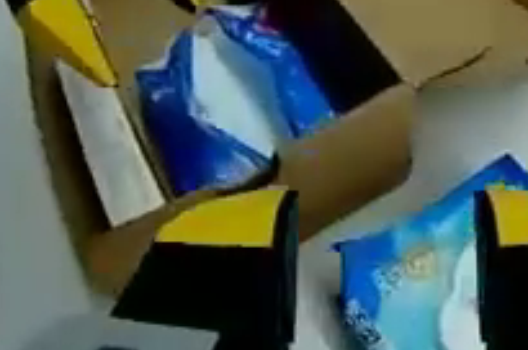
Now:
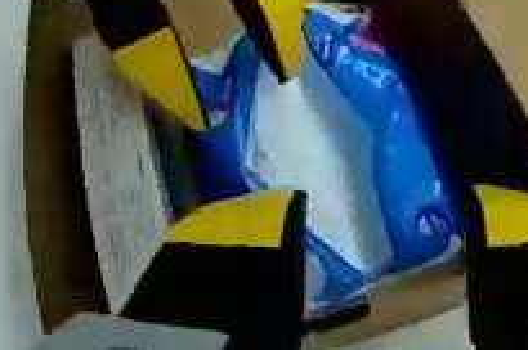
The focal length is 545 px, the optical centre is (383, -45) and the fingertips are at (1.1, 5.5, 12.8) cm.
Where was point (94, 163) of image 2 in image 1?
[85, 130]
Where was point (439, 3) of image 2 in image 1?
out of view
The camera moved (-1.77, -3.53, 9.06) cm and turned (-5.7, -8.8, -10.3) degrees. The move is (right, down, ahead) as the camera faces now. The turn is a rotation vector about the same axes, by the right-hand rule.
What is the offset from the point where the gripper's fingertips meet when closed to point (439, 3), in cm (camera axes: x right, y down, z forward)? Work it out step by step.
Match in image 1: out of view, so can't triangulate
Estimated depth ~ 19.6 cm
Right of the camera = (x - centre x) * depth / focal length = (439 - 383) * 19.6 / 545 = 2.0 cm
Down from the camera = (y - centre y) * depth / focal length = (3 - (-45)) * 19.6 / 545 = 1.7 cm
From the fingertips = (right, down, depth) - fingertips = (2.0, 1.7, 19.6) - (1.1, 5.5, 12.8) = (0.9, -3.8, 6.8) cm
Would the fingertips close on that exact spot? no
